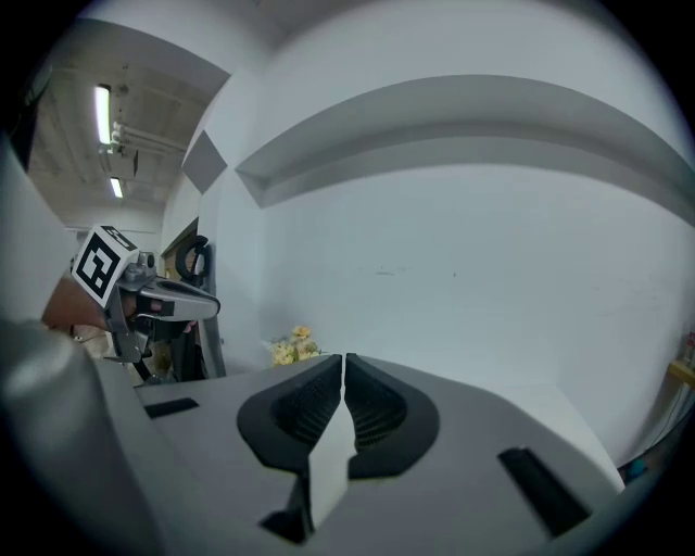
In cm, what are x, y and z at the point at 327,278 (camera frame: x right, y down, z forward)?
(-6.9, 0.9, 52.4)

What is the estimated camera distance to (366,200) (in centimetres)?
45.6

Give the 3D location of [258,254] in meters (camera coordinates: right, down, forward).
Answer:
(-0.418, -0.098, 0.704)

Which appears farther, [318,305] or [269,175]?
[269,175]

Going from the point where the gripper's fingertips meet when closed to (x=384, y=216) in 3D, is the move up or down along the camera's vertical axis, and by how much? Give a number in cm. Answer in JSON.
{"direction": "up", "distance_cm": 21.6}

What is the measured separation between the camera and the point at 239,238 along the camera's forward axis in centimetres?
62.6

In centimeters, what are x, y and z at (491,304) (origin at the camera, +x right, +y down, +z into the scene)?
(33.6, 6.8, 31.4)

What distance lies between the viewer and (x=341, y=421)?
1.635 ft

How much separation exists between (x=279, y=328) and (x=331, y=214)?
499 mm

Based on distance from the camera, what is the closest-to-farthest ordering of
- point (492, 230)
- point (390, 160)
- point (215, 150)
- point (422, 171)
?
point (492, 230) < point (422, 171) < point (390, 160) < point (215, 150)

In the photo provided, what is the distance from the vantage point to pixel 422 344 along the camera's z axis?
1.280 ft

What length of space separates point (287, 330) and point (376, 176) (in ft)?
2.093

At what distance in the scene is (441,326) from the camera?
370mm

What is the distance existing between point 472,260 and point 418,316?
0.632 ft

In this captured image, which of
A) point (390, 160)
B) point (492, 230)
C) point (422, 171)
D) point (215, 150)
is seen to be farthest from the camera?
point (215, 150)

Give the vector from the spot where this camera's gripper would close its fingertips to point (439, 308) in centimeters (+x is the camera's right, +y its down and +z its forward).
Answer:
(23.0, 2.9, 26.6)

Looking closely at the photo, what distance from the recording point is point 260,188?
685 millimetres

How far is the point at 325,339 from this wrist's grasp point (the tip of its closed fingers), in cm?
46.2

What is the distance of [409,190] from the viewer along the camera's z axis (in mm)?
398

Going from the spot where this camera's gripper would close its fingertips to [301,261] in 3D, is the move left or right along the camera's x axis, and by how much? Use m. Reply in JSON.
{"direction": "left", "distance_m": 0.164}

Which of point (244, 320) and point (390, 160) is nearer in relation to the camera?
point (390, 160)

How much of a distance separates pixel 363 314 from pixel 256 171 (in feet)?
2.459

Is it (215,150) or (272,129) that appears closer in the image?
(272,129)

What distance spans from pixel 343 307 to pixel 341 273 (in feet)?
0.351

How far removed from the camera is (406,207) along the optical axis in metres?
0.404

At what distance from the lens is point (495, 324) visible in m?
0.307

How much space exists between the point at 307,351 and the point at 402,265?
1.105 ft
